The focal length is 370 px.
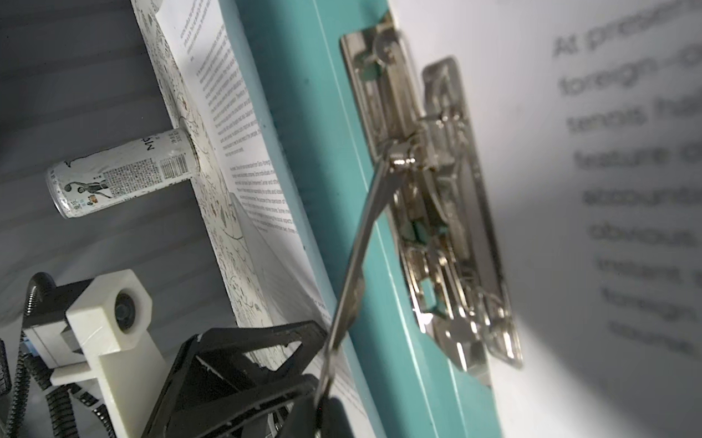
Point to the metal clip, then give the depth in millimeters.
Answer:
(440,202), 89 millimeters

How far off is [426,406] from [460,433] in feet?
0.05

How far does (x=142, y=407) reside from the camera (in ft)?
0.66

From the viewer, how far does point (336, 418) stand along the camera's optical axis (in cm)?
8.4

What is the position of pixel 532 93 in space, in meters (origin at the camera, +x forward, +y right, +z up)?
(0.064, 0.030, 0.020)

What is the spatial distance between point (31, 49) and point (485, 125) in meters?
0.60

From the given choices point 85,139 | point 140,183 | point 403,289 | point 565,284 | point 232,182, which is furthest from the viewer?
point 85,139

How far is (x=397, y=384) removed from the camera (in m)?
0.16

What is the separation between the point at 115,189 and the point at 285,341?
0.28 m

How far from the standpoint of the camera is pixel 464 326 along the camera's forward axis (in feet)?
0.32

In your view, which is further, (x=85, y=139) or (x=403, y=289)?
(x=85, y=139)

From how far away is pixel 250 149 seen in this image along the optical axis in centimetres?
22.7

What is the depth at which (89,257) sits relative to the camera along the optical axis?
53.1cm

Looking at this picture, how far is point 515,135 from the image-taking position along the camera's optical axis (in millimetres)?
69

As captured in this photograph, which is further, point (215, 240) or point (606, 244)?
point (215, 240)

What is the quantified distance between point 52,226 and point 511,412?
61.3 centimetres

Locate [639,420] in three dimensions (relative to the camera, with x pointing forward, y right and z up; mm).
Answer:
(70, 49, -32)

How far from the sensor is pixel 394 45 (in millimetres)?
83
